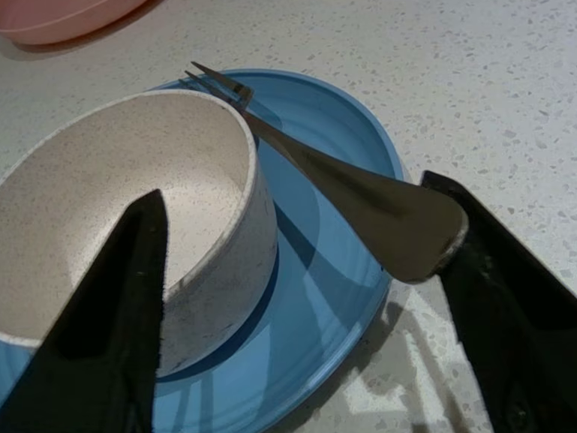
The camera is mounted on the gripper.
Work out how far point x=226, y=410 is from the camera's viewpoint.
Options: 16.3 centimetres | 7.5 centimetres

16.3 centimetres

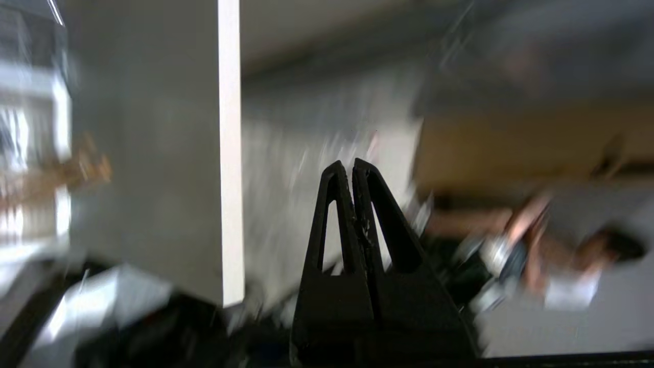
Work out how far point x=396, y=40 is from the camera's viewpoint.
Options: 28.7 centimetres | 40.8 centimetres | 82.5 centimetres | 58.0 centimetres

58.0 centimetres

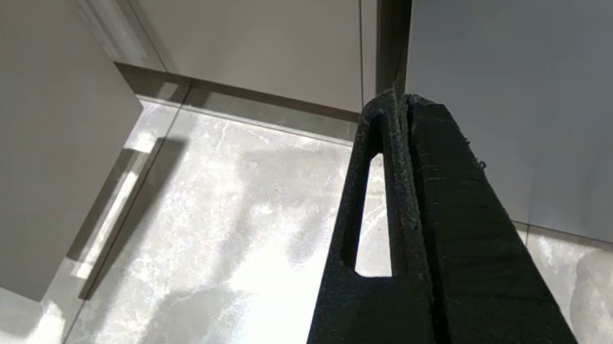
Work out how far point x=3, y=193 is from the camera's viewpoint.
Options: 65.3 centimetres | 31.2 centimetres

65.3 centimetres

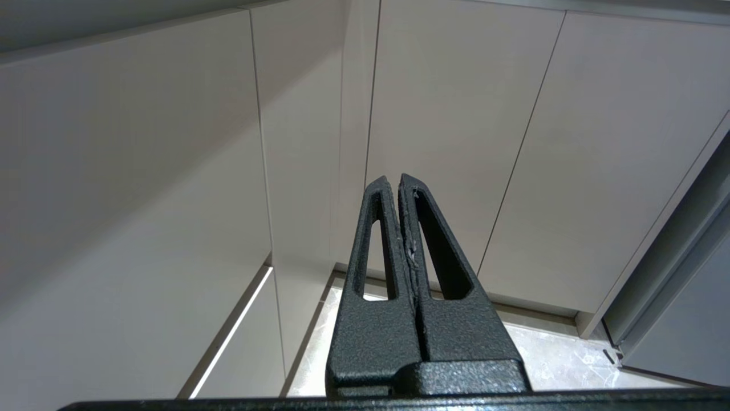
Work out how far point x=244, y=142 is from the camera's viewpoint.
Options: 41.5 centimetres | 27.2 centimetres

41.5 centimetres

